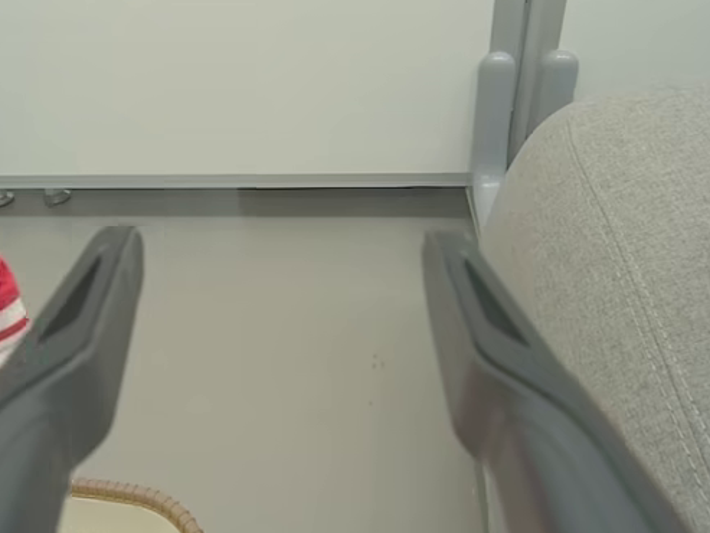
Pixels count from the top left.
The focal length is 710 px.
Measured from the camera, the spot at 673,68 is 80.1 centimeters away.
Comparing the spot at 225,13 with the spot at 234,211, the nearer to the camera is the spot at 225,13.
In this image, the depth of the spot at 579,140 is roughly 46.0 centimeters.
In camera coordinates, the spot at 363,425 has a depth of 69.2 centimeters.
